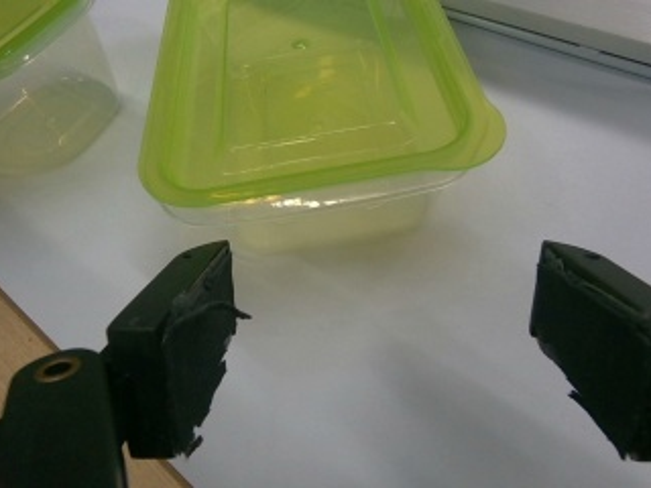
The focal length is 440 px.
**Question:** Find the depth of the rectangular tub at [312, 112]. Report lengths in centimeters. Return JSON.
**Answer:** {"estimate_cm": 21.1}

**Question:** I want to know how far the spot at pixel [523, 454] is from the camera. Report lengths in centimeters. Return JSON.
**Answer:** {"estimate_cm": 12.8}

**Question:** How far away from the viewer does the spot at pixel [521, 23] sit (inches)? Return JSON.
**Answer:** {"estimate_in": 8.7}

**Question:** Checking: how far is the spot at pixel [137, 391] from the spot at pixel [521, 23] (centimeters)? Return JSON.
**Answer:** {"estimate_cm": 24.1}

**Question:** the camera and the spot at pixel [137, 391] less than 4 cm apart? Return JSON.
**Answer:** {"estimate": false}

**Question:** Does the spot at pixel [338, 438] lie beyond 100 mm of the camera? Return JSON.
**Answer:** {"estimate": true}

